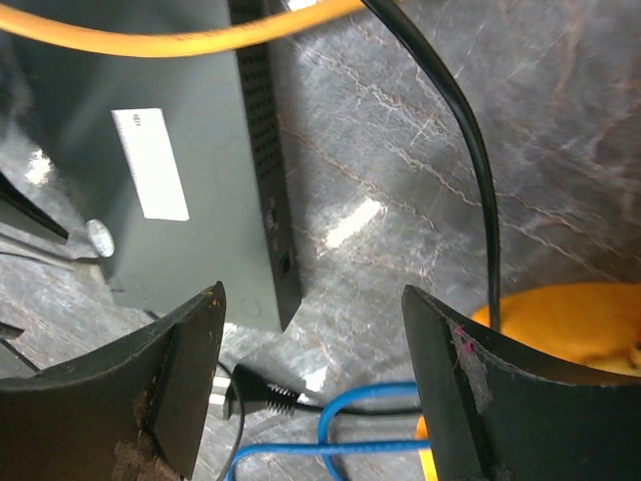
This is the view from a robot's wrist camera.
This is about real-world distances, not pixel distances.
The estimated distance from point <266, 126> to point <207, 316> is 72 millimetres.
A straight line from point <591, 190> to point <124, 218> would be 186 millimetres long.
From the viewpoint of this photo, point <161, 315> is 237 millimetres away.
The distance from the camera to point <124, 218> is 175 millimetres.
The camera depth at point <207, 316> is 125 millimetres.
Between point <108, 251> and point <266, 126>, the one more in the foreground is point <266, 126>.
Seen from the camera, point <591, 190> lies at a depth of 134 millimetres.
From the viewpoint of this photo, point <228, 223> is 157 millimetres away.
